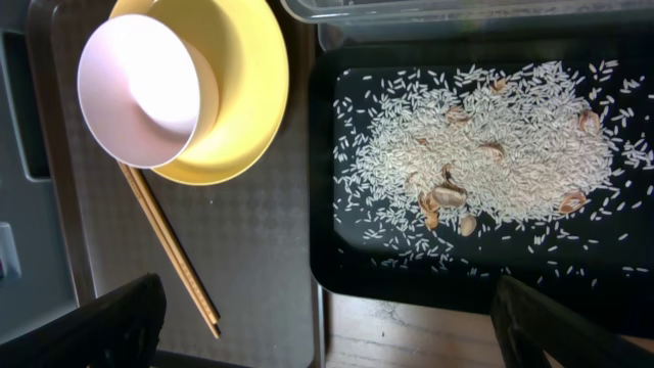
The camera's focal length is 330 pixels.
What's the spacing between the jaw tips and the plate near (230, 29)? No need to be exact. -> My estimate: 26 cm.
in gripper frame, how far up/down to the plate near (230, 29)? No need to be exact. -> It's 7 cm up.
